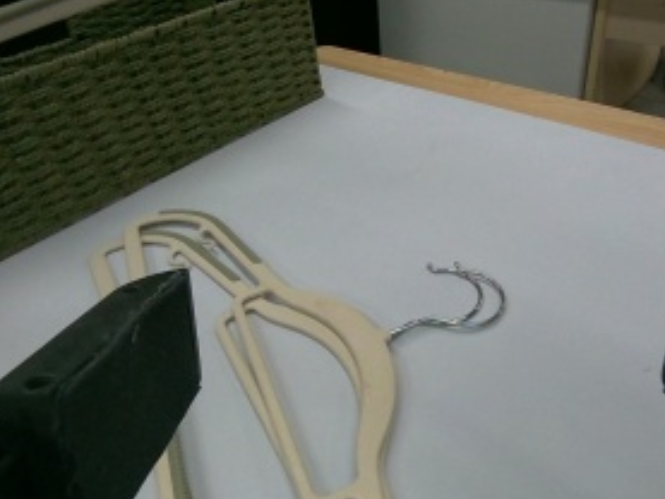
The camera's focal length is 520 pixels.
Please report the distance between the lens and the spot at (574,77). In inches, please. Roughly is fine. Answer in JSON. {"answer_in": 57}
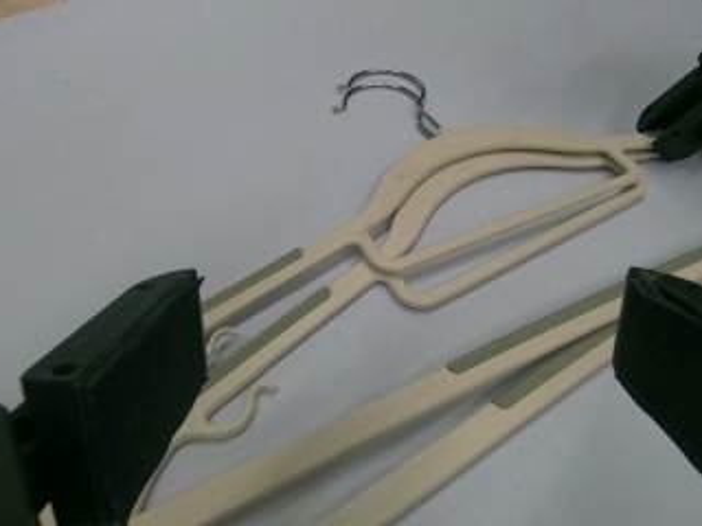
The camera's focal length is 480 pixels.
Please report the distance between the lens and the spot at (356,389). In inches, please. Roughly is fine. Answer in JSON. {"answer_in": 7}
